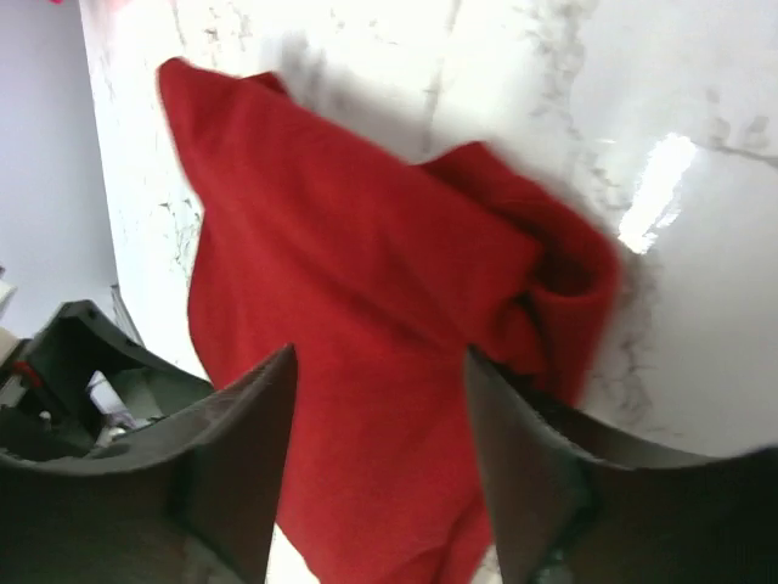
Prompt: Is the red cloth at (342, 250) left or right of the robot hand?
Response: left

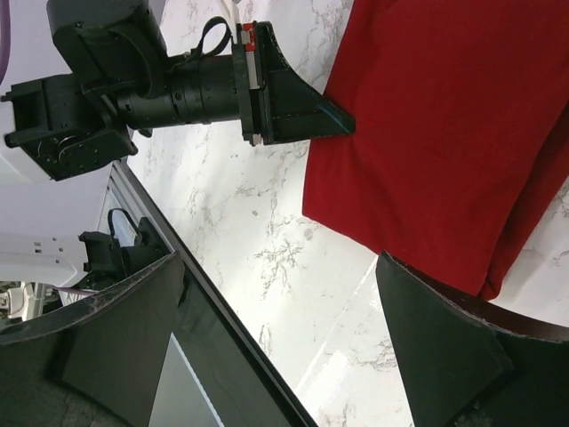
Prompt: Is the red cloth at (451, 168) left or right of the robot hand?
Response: right

